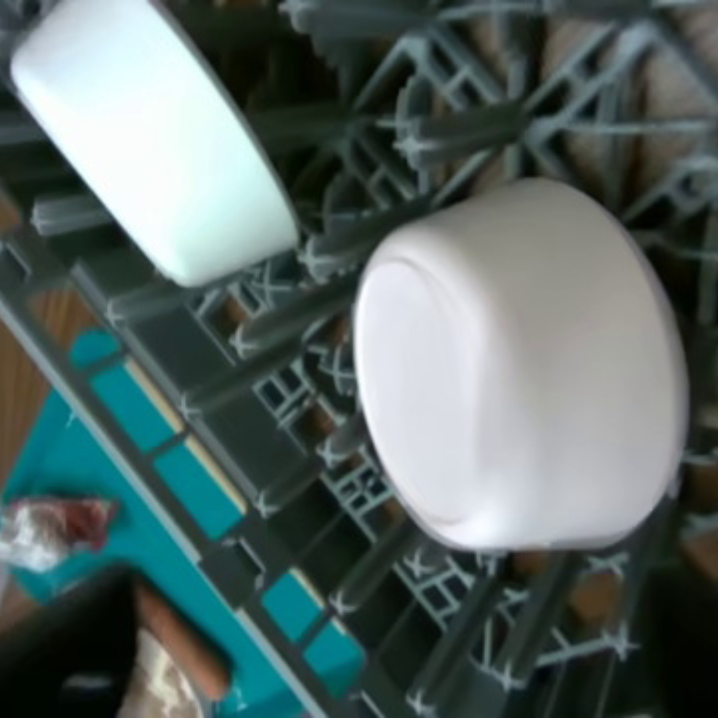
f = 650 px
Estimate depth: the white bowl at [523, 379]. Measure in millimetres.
Around 165 mm.
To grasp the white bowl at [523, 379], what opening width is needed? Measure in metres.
It measures about 0.092 m.
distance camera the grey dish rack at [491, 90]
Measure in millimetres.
That's 236 mm.
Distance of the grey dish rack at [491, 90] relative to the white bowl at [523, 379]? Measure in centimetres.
Roughly 12.6 cm in a straight line.
